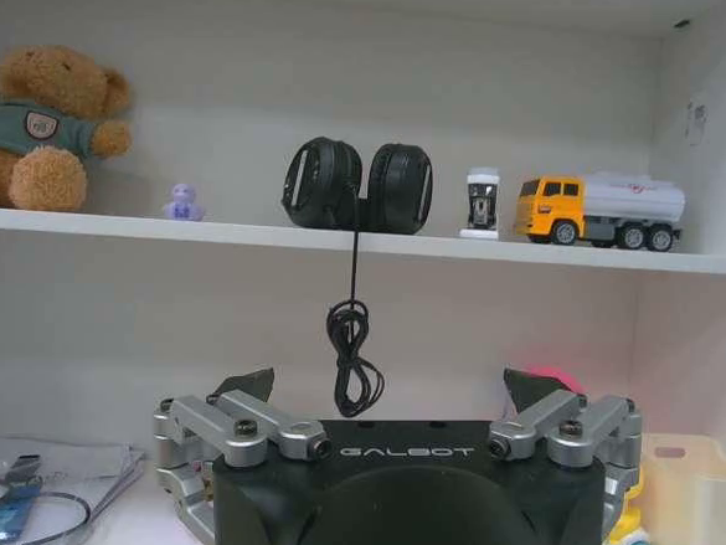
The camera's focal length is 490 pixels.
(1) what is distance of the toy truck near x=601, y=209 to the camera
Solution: The depth of the toy truck near x=601, y=209 is 592 millimeters.
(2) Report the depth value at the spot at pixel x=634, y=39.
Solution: The z-distance from the camera to the spot at pixel x=634, y=39 is 715 millimeters.
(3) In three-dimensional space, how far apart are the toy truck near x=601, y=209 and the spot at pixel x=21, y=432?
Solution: Going straight from the toy truck near x=601, y=209 to the spot at pixel x=21, y=432 covers 841 millimeters.
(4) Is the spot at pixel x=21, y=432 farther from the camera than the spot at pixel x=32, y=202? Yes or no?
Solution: yes
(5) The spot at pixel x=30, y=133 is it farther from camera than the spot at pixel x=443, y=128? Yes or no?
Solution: no
